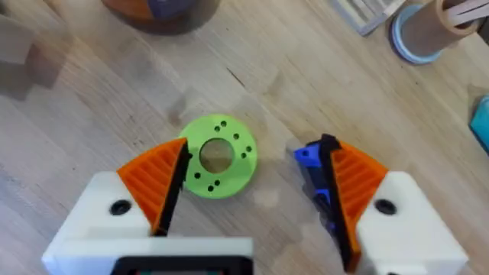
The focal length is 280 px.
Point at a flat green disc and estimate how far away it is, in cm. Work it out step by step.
Position in the image: (218, 156)
Edge pixels: (216, 115), (222, 197)
Size in the image = sqrt((222 - 216)^2 + (197 - 115)^2) = 82 px
True size: about 8.6 cm
Distance from the camera = focal length * true size / size in the image = 280 * 8.6 / 82 = 29.4 cm
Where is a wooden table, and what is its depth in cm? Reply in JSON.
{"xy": [77, 100], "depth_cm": 28.5}
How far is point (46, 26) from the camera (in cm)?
28.6
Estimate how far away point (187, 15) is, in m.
0.318
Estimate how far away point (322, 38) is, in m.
0.353
